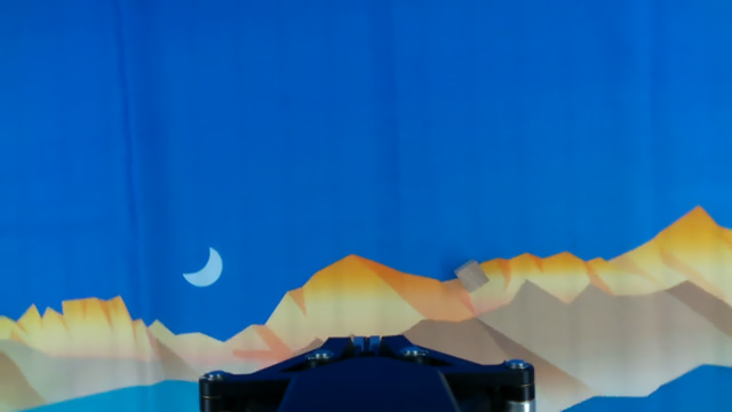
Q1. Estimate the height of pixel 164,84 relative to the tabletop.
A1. 0.0cm

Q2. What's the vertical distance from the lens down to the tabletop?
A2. 44.6cm

